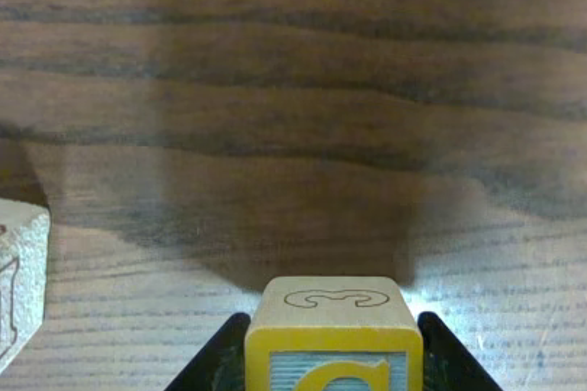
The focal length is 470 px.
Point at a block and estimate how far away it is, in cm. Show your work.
Position in the image: (332, 339)
Edge pixels: (245, 356), (422, 356)
Size in the image = 422 - 245 = 177 px
True size ~ 2.9 cm
Distance = focal length * true size / size in the image = 470 * 2.9 / 177 = 7.7 cm
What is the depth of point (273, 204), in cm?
10.2
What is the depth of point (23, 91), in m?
0.095
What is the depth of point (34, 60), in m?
0.094
